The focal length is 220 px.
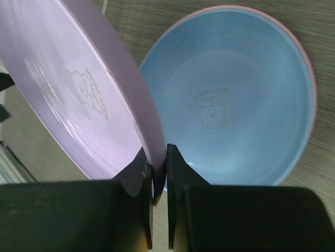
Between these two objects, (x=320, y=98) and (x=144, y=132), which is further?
(x=320, y=98)

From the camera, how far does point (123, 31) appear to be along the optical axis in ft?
1.100

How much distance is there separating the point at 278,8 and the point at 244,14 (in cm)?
3.9

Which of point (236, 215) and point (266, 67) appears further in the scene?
point (266, 67)

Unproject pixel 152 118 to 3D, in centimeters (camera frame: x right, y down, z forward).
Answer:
(-0.7, -0.4, 10.1)

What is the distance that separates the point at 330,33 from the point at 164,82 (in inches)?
6.63

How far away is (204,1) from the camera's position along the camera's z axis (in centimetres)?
25.6

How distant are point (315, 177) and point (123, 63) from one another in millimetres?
205

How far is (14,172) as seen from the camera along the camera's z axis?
0.602 metres

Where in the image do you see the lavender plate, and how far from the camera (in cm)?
[68, 82], 18.6 cm

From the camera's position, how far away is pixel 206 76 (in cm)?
24.7

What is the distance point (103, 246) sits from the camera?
3.7 centimetres

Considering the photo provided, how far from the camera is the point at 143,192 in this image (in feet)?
0.250

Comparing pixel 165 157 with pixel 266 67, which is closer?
pixel 165 157

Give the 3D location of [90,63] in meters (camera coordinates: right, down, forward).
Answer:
(-0.049, -0.040, 0.142)

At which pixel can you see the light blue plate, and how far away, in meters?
(227, 99), 0.236 meters

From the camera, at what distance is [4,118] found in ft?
0.614

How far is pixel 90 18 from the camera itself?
82 millimetres

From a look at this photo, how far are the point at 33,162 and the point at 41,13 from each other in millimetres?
487
